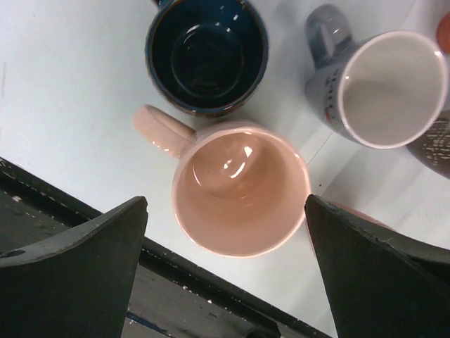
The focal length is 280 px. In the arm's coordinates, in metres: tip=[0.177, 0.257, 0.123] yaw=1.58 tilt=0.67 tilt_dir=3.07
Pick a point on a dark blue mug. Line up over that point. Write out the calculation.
Dark blue mug: pixel (207, 47)
Spot straight below the gripper: (217, 160)
Error right in the picture ~ -0.007 m
Error up in the picture ~ 0.093 m
Picture right, in the arm's axes = (cos(yaw), sin(yaw)) = (cos(1.58), sin(1.58)) = (-0.009, 1.000)
Picture up, in the arm's axes = (-sin(yaw), cos(yaw)) = (-1.000, -0.009)
Move = error right * picture right + error up * picture up = -0.007 * (-0.009, 1.000) + 0.093 * (-1.000, -0.009) = (-0.093, -0.008) m
Target = tip + move = (0.177, 0.257) + (-0.093, -0.008) = (0.084, 0.249) m
Distance to move = sqrt((-0.093)**2 + (-0.008)**2) = 0.093 m
Lined up to begin with (within 0.02 m)? 0.093 >= 0.02, so no
